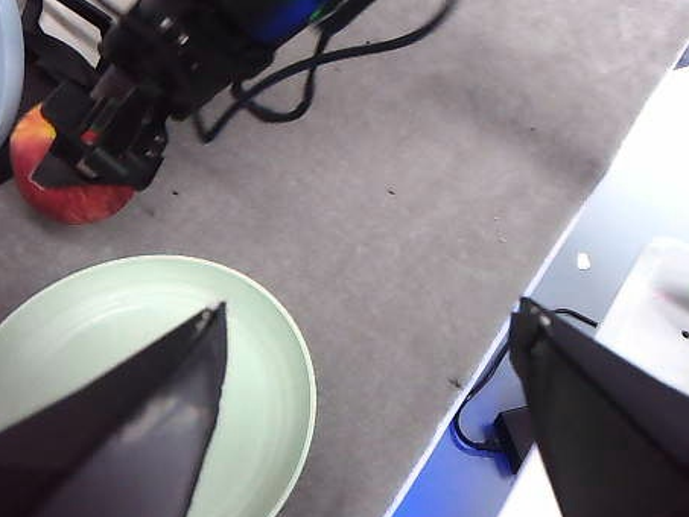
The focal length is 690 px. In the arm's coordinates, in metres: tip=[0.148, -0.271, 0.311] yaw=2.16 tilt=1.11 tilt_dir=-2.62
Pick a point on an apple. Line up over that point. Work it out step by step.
Apple: at (63, 196)
Where the gripper would land: below the image
Error right in the image ~ -0.169 m
Error up in the image ~ 0.225 m
Image right, in the arm's axes = (cos(yaw), sin(yaw)) = (cos(2.16), sin(2.16)) = (-0.556, 0.831)
Image up, in the arm's axes = (-sin(yaw), cos(yaw)) = (-0.831, -0.556)
Move = error right * image right + error up * image up = -0.169 * (-0.556, 0.831) + 0.225 * (-0.831, -0.556) = (-0.093, -0.266) m
Goal = tip + move = (0.148, -0.271) + (-0.093, -0.266) = (0.055, -0.537) m
Length of the move = sqrt((-0.093)**2 + (-0.266)**2) = 0.282 m
Lined up before moving (within 0.02 m)? 0.282 >= 0.02, so no
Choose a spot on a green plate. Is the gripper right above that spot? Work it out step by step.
Green plate: at (96, 332)
Where the gripper would land: below the image
Error right in the image ~ -0.141 m
Error up in the image ~ 0.163 m
Image right, in the arm's axes = (cos(yaw), sin(yaw)) = (cos(2.16), sin(2.16)) = (-0.556, 0.831)
Image up, in the arm's axes = (-sin(yaw), cos(yaw)) = (-0.831, -0.556)
Move = error right * image right + error up * image up = -0.141 * (-0.556, 0.831) + 0.163 * (-0.831, -0.556) = (-0.057, -0.208) m
Goal = tip + move = (0.148, -0.271) + (-0.057, -0.208) = (0.091, -0.479) m
Length of the move = sqrt((-0.057)**2 + (-0.208)**2) = 0.216 m
Lined up (within 0.02 m)? 0.216 >= 0.02, so no
